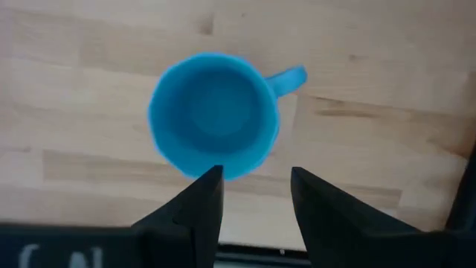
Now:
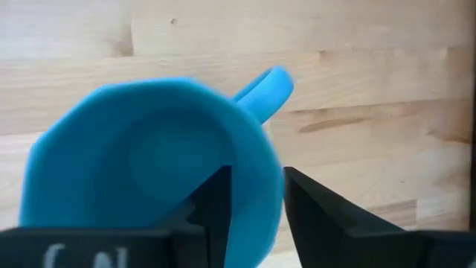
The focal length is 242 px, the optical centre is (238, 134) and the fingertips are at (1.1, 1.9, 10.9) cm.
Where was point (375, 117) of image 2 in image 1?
[383, 117]
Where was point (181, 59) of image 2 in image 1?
[244, 43]
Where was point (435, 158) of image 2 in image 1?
[429, 163]
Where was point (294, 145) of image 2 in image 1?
[310, 122]
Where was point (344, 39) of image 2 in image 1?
[372, 49]
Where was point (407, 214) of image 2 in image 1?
[391, 199]
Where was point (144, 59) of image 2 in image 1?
[219, 38]
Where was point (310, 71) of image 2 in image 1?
[337, 69]
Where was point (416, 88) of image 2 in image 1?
[426, 101]
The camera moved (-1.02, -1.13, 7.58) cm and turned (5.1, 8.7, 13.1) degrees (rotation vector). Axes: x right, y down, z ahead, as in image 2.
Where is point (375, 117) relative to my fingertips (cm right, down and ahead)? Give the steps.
In image 1: (383, 117)
Lens distortion: small
With the camera's turn undone = (383, 117) rotated by (-5.1, -8.7, -13.1) degrees = (332, 113)
Shift in x = 332 − 375 = -43 px
Pixels from centre = 332 − 238 = 94 px
Depth = (focal length × move right − pixels from centre × move ahead) ÷ shift = (242 × (-1.02) − 94 × 7.58) ÷ (-43) = (-246.84 − 712.52) ÷ (-43) = -959.36 ÷ (-43) = 22.3 cm
Right of the camera ≈ 12.8 cm
Down from the camera ≈ -1.6 cm
Offset = (right, down, depth) − fingertips = (12.8, -1.6, 22.3) − (1.1, 1.9, 10.9) = (11.7, -3.5, 11.4) cm
Between the fingers? no
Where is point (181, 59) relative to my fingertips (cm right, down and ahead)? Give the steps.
In image 1: (244, 43)
Lens distortion: small
With the camera's turn undone = (244, 43) rotated by (-5.1, -8.7, -13.1) degrees = (190, 71)
Shift in y = 71 − 59 = 12 px
Pixels from centre = 71 − 134 = -63 px
Depth = (focal length × move down − pixels from centre × move ahead) ÷ shift = (242 × (-1.13) − (-63) × 7.58) ÷ 12 = (-273.46 − (-477.54)) ÷ 12 = 204.08 ÷ 12 = 17.0 cm
Right of the camera = (x − centre x) × depth ÷ focal length = (181 − 238) × 17.0 ÷ 242 = -4.0 cm
Down from the camera = (y − centre y) × depth ÷ focal length = (59 − 134) × 17.0 ÷ 242 = -5.3 cm
Offset = (right, down, depth) − fingertips = (-4.0, -5.3, 17.0) − (1.1, 1.9, 10.9) = (-5.1, -7.2, 6.1) cm
Between the fingers? no
